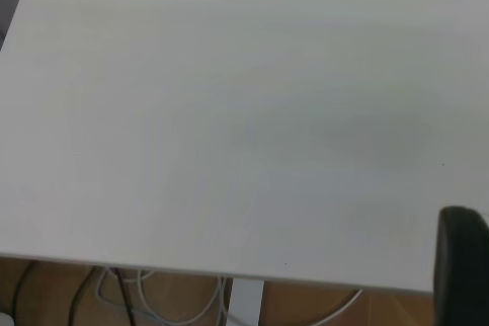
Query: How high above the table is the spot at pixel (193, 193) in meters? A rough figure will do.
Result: 0.00
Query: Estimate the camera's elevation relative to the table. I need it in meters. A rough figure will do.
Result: 0.44
